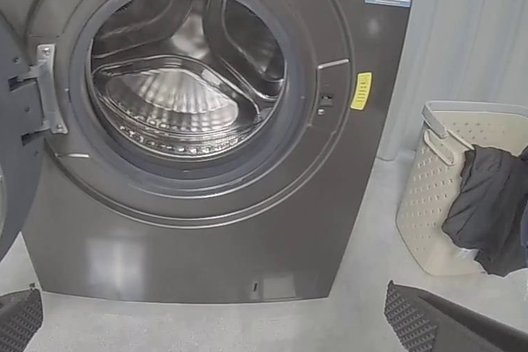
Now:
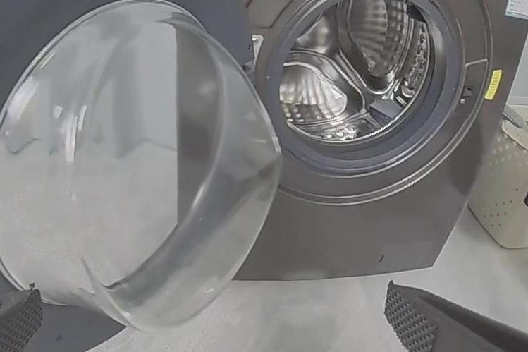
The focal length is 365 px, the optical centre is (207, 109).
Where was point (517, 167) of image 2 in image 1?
[438, 185]
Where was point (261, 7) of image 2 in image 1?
[47, 14]
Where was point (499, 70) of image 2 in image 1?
[367, 73]
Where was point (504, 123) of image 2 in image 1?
[427, 133]
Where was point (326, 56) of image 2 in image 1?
[205, 60]
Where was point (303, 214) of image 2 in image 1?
[145, 235]
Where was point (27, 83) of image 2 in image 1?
out of view
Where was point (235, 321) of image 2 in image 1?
[89, 341]
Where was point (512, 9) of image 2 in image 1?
out of view
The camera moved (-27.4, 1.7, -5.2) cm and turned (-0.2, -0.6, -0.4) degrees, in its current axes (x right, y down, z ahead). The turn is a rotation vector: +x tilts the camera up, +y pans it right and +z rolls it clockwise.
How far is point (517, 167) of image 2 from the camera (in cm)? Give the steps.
In image 1: (438, 185)
Lens distortion: too large to triangulate
Estimated depth ≈ 74.3 cm
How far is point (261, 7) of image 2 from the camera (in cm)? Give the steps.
In image 1: (47, 14)
Lens distortion: too large to triangulate
Estimated depth ≈ 49.4 cm
